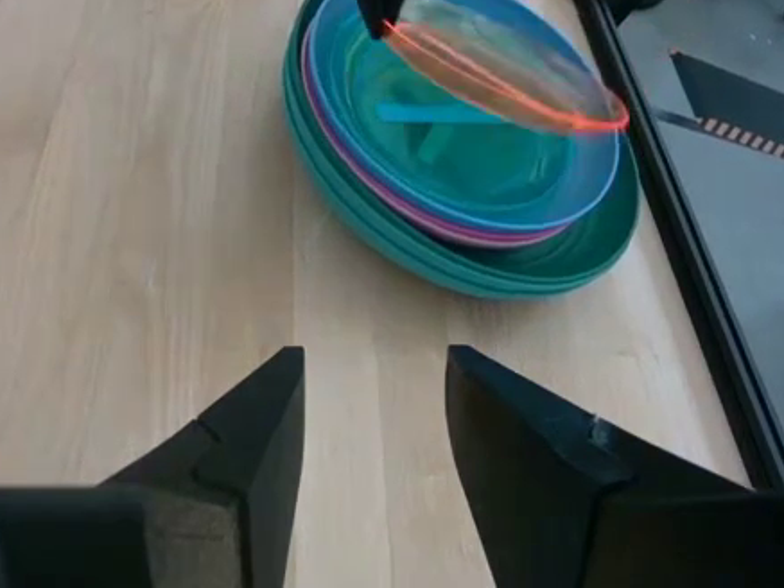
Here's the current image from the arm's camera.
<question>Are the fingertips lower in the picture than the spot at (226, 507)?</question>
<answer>no</answer>
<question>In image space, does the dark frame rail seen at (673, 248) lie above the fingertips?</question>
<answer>yes</answer>
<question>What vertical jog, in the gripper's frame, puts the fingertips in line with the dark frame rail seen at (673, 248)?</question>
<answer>8.4 cm down</answer>
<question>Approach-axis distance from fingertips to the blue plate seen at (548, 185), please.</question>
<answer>23.6 cm</answer>
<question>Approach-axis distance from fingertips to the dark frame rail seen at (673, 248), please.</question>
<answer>32.2 cm</answer>
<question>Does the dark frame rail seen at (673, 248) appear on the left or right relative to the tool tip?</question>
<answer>right</answer>
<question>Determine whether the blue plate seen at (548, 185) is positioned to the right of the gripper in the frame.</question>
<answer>yes</answer>
